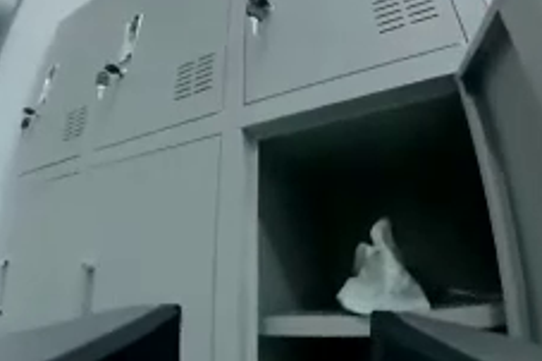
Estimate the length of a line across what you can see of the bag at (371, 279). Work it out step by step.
Physical size ≈ 7.3 cm
Edges: (336, 298), (403, 264)
Apparent size = √((403 - 336)² + (298 - 264)²) = 75 px
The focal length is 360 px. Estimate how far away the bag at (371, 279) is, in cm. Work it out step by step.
Depth = focal length × physical size / apparent size = 360 × 7.3 / 75 = 35.0 cm
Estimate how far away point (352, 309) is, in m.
0.325
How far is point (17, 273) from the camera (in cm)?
54.2
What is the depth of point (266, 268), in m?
0.377
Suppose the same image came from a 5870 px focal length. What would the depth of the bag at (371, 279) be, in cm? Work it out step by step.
Depth = focal length × physical size / apparent size = 5870 × 7.3 / 75 = 571.3 cm
